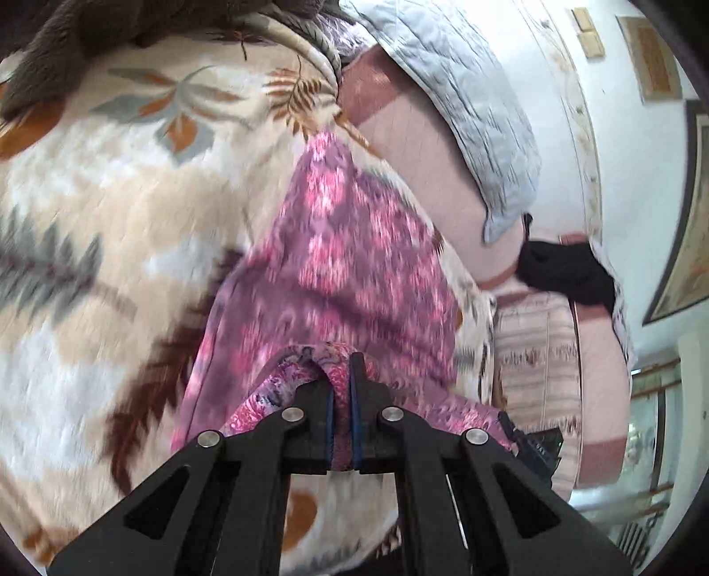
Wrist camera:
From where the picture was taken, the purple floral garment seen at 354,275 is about 31.6 cm away.
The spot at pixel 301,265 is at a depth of 26.3 cm.
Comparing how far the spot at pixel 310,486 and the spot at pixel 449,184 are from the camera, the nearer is the spot at pixel 310,486.
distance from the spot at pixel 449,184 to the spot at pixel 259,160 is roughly 47.2 cm
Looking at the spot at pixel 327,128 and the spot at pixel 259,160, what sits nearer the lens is the spot at pixel 259,160.
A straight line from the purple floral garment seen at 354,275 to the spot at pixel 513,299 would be 84.5 cm long.
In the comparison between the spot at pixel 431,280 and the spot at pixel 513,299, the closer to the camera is the spot at pixel 431,280.
